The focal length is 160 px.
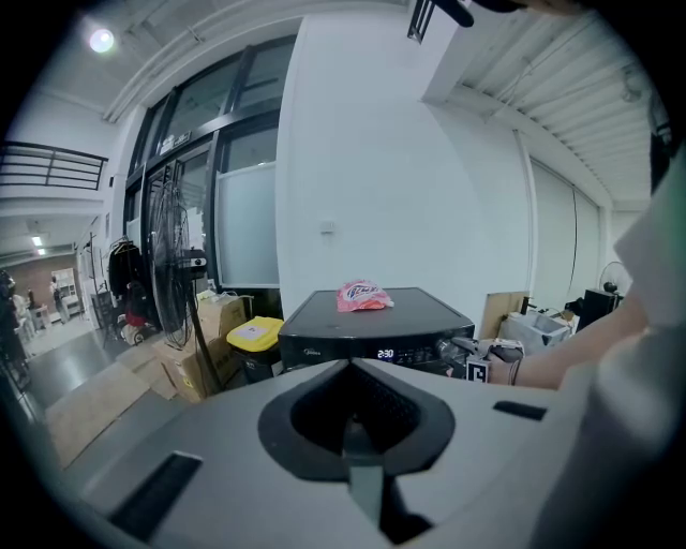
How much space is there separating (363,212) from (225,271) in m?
1.529

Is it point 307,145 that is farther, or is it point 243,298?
point 243,298

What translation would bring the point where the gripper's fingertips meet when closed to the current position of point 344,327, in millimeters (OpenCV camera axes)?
(-11, 95, 350)

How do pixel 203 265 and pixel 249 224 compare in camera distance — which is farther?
pixel 249 224

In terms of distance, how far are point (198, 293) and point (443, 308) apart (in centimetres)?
181.0

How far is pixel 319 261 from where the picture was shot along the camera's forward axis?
3.693ft

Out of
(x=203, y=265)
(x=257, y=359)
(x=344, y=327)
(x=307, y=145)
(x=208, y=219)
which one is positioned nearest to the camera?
(x=344, y=327)

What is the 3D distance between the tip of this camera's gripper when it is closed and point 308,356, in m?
0.368

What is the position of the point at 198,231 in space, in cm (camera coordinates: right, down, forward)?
(-163.3, -51.1, 140.2)

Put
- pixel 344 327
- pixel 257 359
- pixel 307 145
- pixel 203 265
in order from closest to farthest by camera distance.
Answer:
pixel 344 327, pixel 203 265, pixel 257 359, pixel 307 145

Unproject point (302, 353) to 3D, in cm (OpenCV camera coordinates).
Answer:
(-11.9, 21.3, 41.8)

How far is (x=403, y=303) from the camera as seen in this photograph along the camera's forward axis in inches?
24.86

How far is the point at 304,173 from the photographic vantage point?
3.331ft

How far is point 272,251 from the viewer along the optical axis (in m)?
1.432

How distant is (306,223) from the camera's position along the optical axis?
3.552 feet

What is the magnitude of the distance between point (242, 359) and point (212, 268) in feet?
3.429

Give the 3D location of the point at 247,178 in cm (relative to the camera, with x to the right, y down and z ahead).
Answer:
(-98.7, -98.7, 132.9)

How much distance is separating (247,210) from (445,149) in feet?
5.961

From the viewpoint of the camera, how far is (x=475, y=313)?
3.791ft

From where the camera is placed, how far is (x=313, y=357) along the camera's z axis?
1.364ft

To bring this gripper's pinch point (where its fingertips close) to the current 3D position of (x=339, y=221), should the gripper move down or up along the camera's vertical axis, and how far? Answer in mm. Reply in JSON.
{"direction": "up", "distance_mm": 433}

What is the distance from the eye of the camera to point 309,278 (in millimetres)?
1150

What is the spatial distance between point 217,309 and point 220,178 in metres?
1.385

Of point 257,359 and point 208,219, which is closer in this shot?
point 257,359

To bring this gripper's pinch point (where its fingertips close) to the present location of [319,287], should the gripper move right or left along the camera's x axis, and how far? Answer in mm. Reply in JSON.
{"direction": "left", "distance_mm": 193}

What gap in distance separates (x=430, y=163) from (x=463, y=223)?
1.677ft

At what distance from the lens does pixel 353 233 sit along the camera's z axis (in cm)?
108.3
